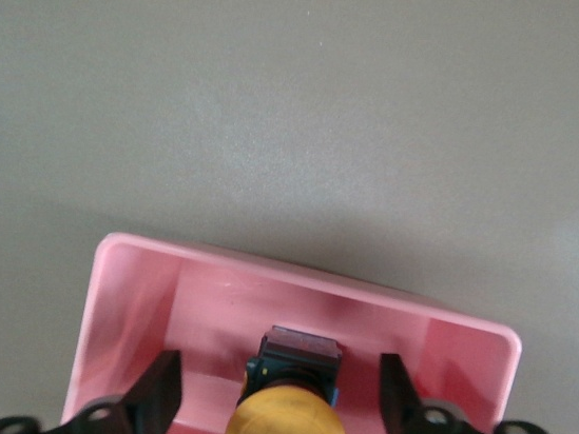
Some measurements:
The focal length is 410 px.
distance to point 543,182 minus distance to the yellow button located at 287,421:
73 millimetres
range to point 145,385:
129 millimetres
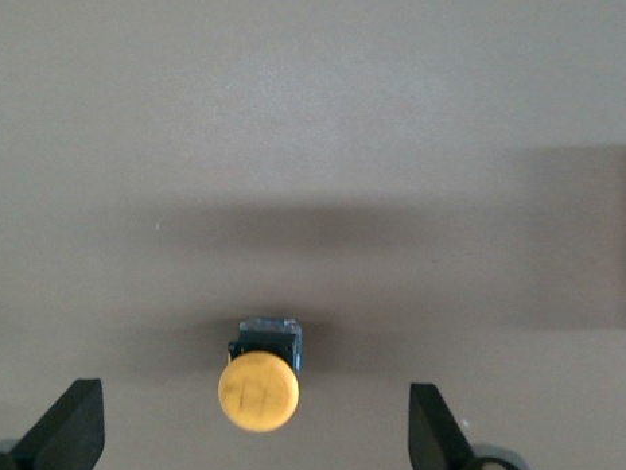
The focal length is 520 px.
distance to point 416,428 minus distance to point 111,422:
-195 millimetres
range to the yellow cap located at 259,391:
254 millimetres
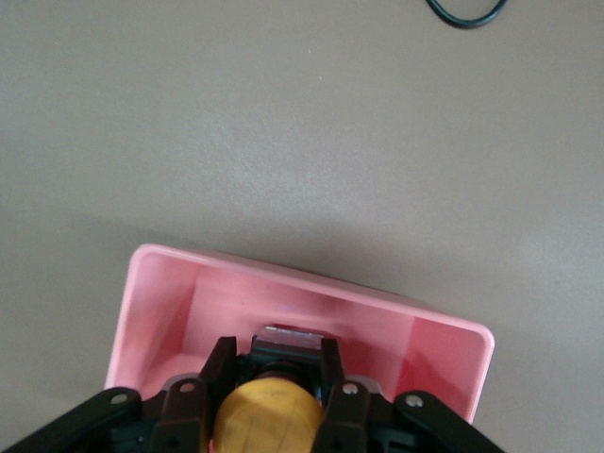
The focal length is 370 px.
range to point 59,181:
209 millimetres
